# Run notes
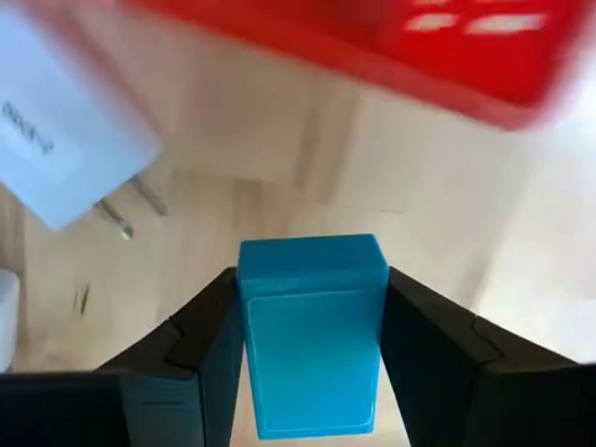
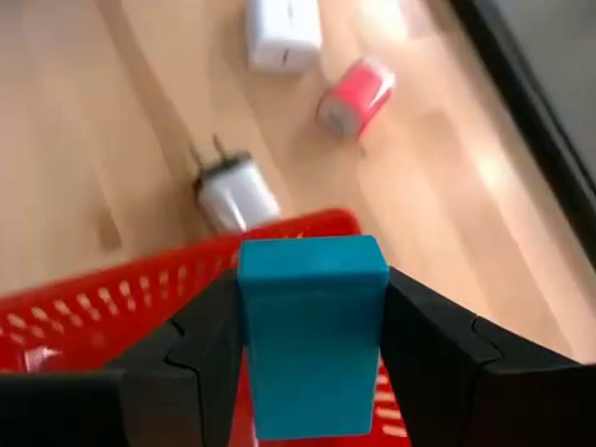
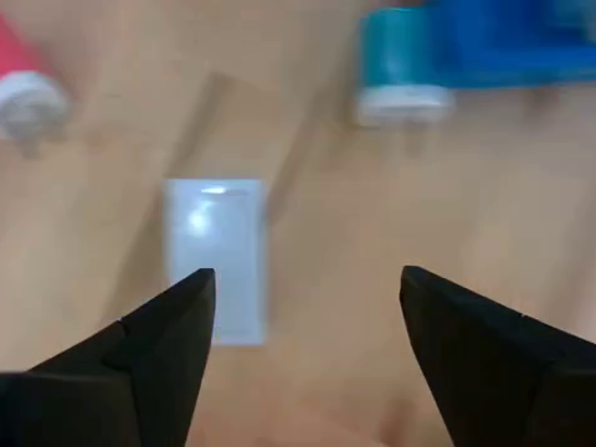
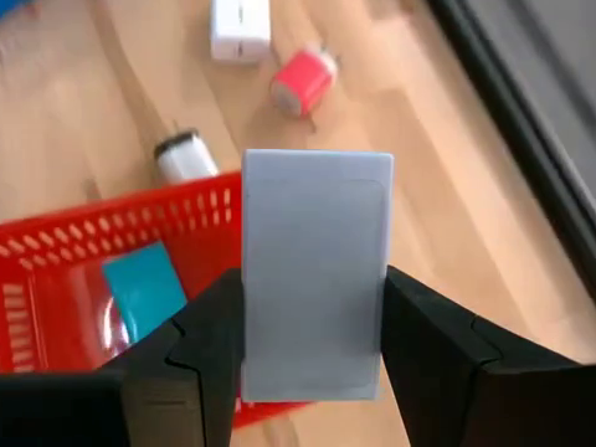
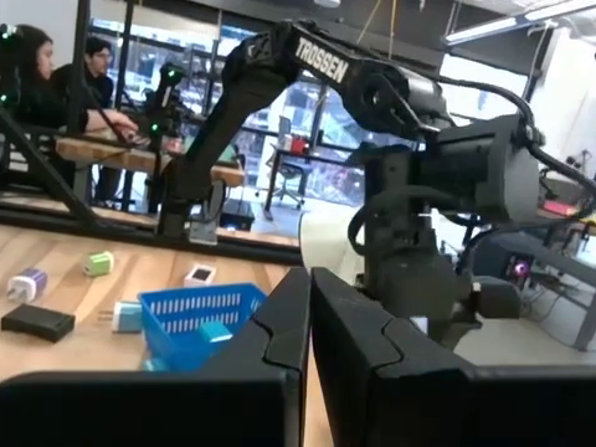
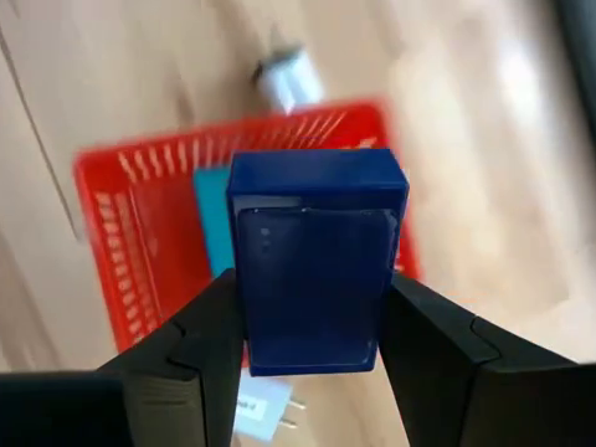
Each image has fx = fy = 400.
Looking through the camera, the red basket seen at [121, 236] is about 20 cm away.
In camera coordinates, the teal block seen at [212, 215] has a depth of 22 cm.
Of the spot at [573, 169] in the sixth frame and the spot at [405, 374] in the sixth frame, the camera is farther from the spot at [573, 169] in the sixth frame.
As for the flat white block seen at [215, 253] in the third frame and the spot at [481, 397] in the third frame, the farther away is the flat white block seen at [215, 253] in the third frame.
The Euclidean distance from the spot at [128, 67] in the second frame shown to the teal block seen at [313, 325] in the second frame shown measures 18 cm.
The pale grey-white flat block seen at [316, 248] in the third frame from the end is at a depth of 9 cm.
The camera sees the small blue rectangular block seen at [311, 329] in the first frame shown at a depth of 10 cm.
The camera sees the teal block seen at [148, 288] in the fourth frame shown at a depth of 22 cm.
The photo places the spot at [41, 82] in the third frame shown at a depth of 14 cm.
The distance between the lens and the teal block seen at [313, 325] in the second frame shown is 10 cm.
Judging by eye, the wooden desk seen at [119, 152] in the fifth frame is 160 cm from the camera.
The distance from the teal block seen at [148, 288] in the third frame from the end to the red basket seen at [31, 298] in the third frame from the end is 7 cm.
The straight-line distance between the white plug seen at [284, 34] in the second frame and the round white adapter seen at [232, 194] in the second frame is 10 cm.
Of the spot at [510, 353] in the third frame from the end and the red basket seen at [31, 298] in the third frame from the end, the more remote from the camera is the red basket seen at [31, 298] in the third frame from the end.
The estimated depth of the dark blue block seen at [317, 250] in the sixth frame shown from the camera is 8 cm.
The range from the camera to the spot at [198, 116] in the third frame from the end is 27 cm.
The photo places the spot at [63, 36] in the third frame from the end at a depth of 26 cm.
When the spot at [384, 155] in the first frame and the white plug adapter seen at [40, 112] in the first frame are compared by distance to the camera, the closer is the white plug adapter seen at [40, 112] in the first frame.
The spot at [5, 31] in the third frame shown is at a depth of 14 cm.
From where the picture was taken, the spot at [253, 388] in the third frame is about 17 cm away.
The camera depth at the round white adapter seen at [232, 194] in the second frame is 18 cm.
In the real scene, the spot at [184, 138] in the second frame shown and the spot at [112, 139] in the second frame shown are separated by 4 cm, point to point.
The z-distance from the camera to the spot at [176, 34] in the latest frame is 24 cm.
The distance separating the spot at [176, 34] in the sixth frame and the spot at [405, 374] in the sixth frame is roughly 23 cm.
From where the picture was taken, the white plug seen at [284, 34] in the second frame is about 22 cm away.
